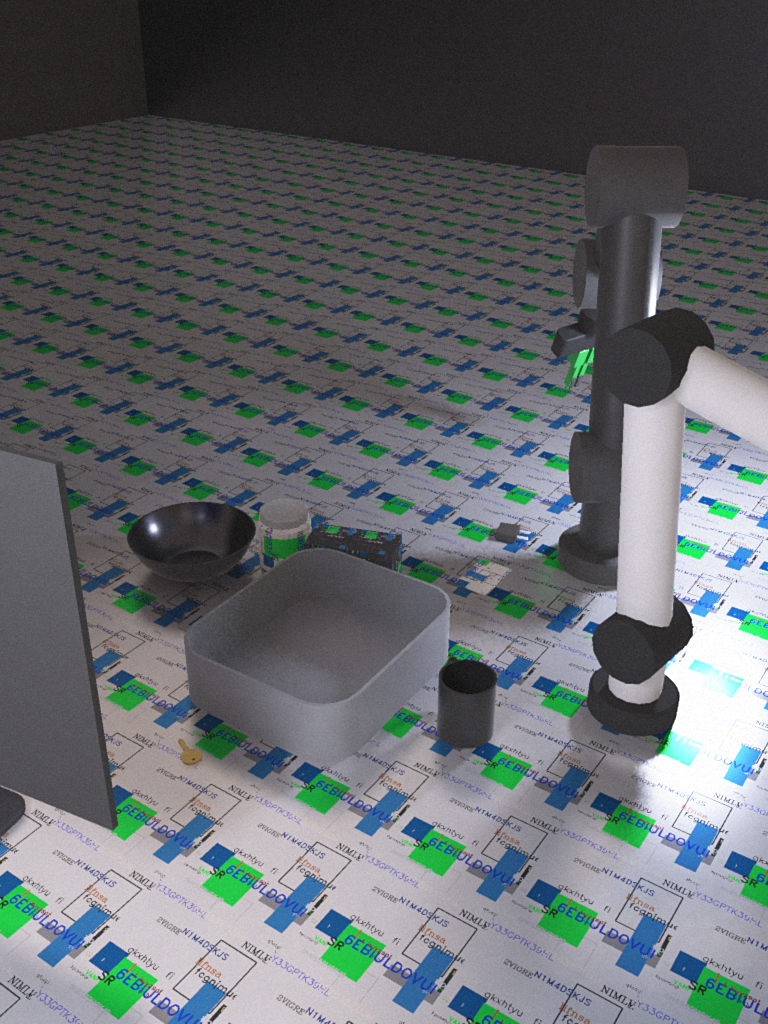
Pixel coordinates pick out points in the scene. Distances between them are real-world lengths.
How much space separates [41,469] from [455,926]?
0.603 meters

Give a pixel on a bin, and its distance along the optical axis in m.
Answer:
(318, 652), 1.436 m

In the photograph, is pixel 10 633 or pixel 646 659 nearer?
pixel 10 633

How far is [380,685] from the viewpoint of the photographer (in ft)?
4.175

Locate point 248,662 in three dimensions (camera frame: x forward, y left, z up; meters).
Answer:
(1.416, 0.180, -0.200)

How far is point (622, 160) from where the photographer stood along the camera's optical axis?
1401 mm

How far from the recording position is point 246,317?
2.645 meters

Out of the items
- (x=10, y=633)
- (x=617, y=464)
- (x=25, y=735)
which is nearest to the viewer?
(x=10, y=633)

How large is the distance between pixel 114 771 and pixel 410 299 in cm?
180.8

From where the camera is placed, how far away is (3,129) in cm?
467.3

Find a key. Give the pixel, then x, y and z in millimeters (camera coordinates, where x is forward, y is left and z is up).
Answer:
(189, 754), at (1259, 230, -287)

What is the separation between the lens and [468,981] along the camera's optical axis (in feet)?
3.271

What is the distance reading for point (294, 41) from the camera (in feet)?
15.318

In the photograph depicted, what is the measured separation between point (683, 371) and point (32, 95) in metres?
4.445

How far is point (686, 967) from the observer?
3.322 feet

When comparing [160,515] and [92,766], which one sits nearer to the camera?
[92,766]

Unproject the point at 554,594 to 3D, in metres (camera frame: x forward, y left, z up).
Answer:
(1.571, -0.252, -0.122)

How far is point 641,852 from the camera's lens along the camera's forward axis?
113.7 centimetres

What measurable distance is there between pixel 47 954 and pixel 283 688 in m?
0.445
